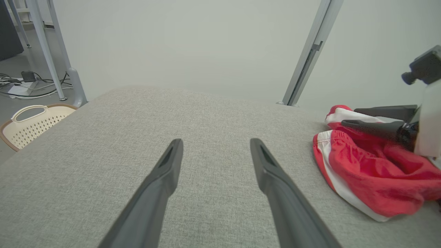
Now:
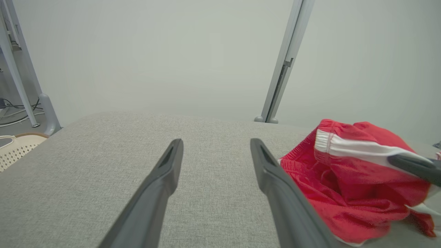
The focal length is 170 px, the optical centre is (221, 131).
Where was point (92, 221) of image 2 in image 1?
[132, 176]
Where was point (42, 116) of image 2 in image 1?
[69, 91]
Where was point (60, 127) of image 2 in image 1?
[86, 101]
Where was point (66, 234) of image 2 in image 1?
[110, 184]
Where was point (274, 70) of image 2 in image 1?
[301, 54]
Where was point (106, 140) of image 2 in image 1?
[138, 109]
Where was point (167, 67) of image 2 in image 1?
[191, 46]
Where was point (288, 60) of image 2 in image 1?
[317, 43]
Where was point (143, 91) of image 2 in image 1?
[167, 69]
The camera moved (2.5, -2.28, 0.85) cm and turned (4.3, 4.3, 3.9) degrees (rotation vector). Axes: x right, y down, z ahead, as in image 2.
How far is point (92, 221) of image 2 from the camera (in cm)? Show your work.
Same point in image 1: (132, 176)
Lens distortion: too large to triangulate
Depth ≈ 17.3 cm
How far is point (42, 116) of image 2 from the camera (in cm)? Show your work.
Same point in image 1: (69, 91)
Lens distortion: too large to triangulate
Depth ≈ 96.9 cm
